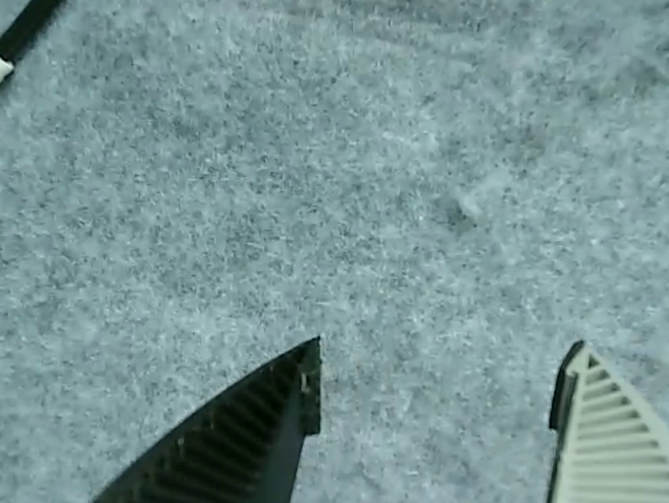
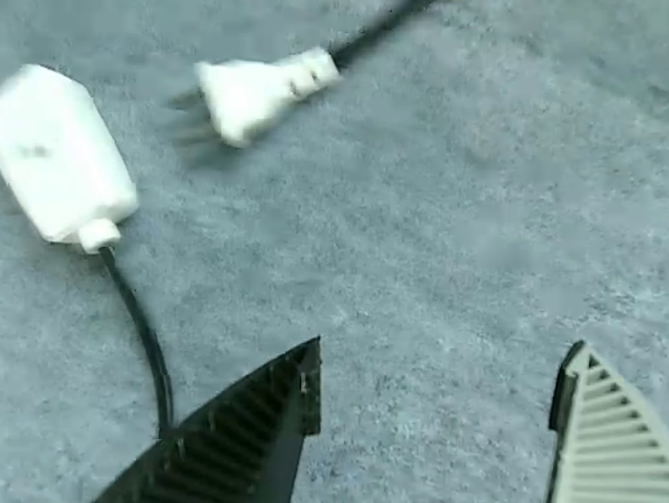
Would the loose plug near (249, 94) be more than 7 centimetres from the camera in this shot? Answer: yes
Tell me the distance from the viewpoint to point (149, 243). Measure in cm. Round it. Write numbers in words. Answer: nineteen centimetres
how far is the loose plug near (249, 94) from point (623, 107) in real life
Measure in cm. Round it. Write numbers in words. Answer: ten centimetres
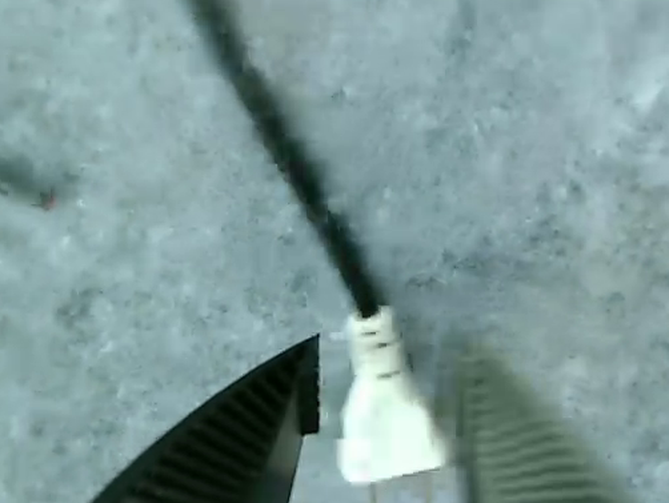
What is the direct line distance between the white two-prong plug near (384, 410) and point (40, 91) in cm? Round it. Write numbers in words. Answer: ten centimetres
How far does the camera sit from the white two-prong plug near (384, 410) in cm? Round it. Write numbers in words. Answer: fourteen centimetres
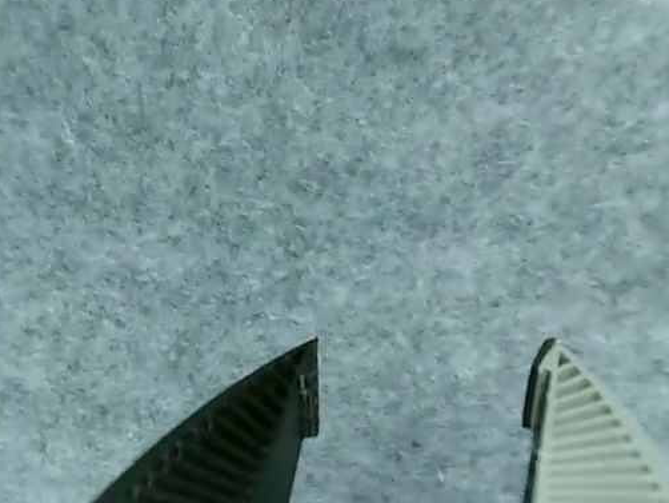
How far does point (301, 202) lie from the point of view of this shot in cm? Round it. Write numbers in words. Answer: fifteen centimetres
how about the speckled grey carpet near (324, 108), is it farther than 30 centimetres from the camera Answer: no
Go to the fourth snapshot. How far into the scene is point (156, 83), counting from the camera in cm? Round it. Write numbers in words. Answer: fifteen centimetres
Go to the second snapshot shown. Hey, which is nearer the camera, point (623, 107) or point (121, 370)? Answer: point (623, 107)
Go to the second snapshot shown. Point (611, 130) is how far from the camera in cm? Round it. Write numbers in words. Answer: seventeen centimetres
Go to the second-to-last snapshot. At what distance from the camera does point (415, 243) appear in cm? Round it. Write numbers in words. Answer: thirteen centimetres
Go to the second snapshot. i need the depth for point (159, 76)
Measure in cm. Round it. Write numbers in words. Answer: nineteen centimetres
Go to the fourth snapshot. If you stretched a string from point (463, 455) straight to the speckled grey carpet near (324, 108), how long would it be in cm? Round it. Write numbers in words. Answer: ten centimetres
